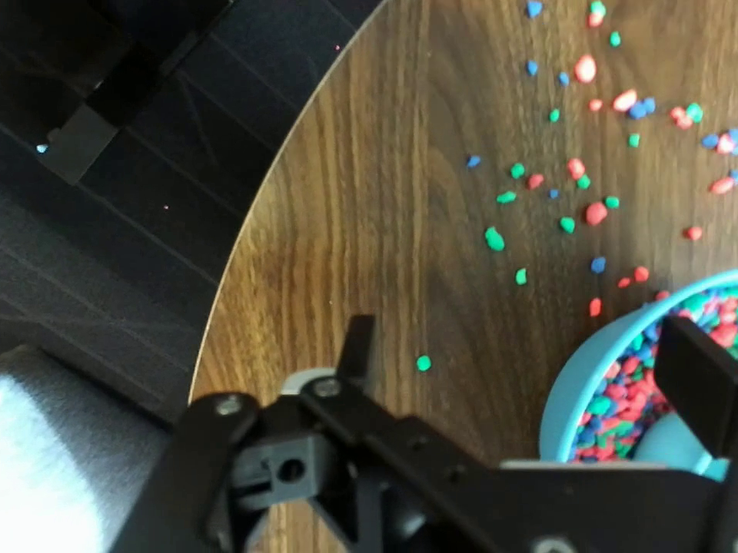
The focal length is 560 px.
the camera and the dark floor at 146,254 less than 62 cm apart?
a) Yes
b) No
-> b) No
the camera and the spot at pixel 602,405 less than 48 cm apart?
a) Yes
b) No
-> a) Yes
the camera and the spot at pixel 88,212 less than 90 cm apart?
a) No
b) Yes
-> a) No
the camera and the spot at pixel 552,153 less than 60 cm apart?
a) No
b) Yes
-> b) Yes
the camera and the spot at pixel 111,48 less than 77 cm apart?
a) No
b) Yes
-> a) No
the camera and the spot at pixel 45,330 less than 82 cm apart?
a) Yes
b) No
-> b) No
